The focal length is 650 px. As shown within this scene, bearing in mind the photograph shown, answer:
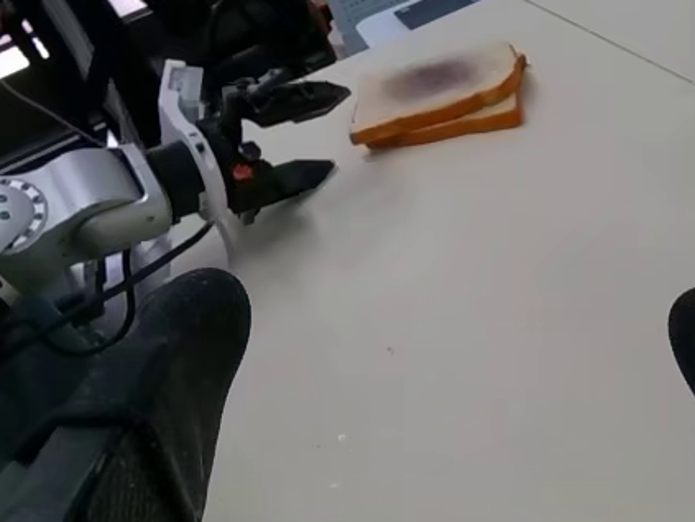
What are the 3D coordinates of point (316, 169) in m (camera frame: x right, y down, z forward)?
(-0.023, -0.070, 0.509)

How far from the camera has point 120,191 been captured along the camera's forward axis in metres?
0.409

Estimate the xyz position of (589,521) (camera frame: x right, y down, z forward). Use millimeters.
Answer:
(88, 95, 229)

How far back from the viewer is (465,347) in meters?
0.321

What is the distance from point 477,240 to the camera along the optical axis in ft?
1.264

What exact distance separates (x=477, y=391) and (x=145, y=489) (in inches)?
9.60

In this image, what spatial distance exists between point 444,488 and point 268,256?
230mm

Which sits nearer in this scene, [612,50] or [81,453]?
[81,453]

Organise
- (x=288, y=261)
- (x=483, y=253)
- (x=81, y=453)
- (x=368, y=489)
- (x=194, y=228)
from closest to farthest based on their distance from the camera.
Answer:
1. (x=81, y=453)
2. (x=368, y=489)
3. (x=483, y=253)
4. (x=288, y=261)
5. (x=194, y=228)

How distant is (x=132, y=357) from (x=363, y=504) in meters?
0.218

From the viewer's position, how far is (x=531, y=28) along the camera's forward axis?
597 mm

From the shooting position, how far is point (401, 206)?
445 millimetres

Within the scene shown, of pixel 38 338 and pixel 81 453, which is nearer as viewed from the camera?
pixel 81 453

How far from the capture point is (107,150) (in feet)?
1.399

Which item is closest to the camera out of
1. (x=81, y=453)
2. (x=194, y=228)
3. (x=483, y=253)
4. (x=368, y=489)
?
(x=81, y=453)

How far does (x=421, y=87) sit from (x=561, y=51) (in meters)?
0.124

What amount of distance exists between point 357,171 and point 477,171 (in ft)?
0.335

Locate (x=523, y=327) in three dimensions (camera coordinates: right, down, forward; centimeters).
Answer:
(8.7, 3.3, 31.6)

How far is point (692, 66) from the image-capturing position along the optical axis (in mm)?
445

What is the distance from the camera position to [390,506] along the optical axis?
0.267 m

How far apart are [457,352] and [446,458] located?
0.202 feet

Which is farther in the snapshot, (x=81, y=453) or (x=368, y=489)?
(x=368, y=489)

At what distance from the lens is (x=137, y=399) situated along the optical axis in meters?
0.070
